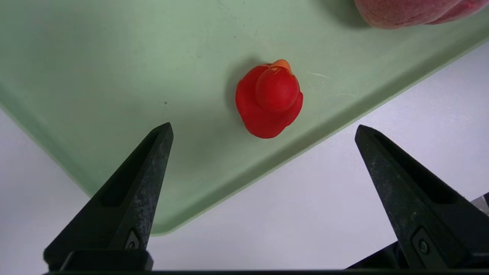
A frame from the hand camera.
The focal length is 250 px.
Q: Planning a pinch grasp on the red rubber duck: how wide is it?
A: 4.3 cm
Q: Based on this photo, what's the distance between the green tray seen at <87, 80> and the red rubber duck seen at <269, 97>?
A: 12.8 cm
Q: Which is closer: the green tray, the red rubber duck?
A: The red rubber duck
